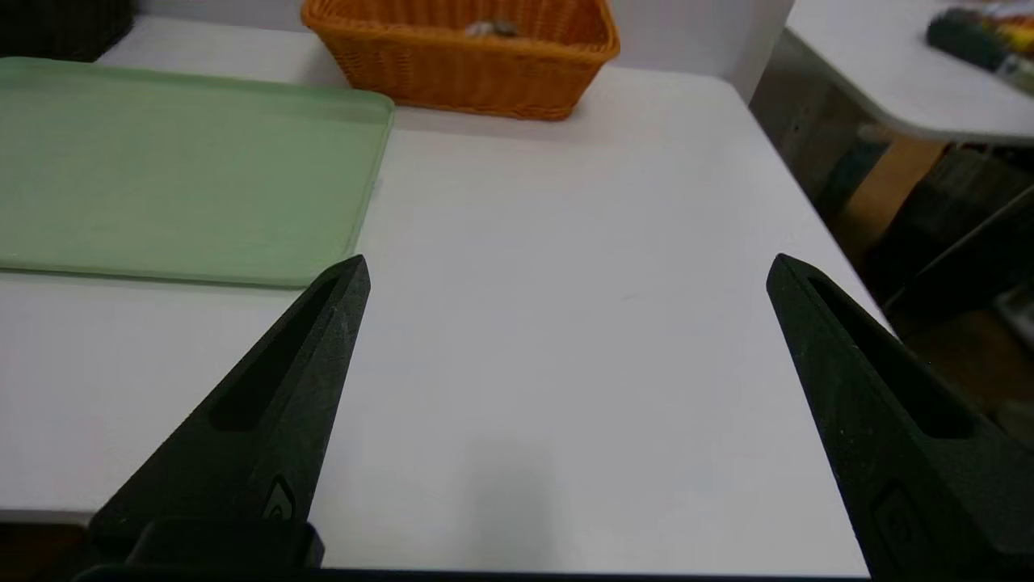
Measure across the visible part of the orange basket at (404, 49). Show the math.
Actual size ~ 24.8 cm
Edges: (336, 59), (607, 59)
Size in the image = 607 - 336 = 271 px
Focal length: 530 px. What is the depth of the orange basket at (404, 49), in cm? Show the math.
Distance from the camera = focal length * actual size / size in the image = 530 * 24.8 / 271 = 48.5 cm
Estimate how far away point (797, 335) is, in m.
0.10
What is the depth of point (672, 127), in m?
0.56
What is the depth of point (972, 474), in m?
0.07
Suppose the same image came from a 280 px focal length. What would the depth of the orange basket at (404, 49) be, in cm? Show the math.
Distance from the camera = focal length * actual size / size in the image = 280 * 24.8 / 271 = 25.6 cm
